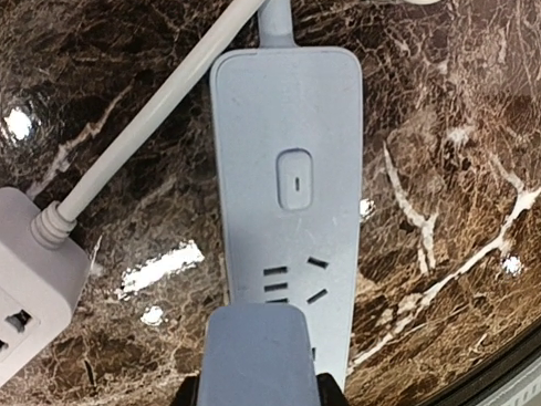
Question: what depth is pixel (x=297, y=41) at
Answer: The photo places pixel (x=297, y=41) at a depth of 12.2 cm.

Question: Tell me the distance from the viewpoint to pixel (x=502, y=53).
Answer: The depth of pixel (x=502, y=53) is 14.1 cm.

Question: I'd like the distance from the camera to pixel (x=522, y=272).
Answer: In camera coordinates, pixel (x=522, y=272) has a depth of 19.6 cm.

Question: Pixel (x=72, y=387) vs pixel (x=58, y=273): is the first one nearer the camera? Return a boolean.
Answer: False

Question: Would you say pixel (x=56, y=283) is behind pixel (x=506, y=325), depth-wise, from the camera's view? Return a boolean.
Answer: False

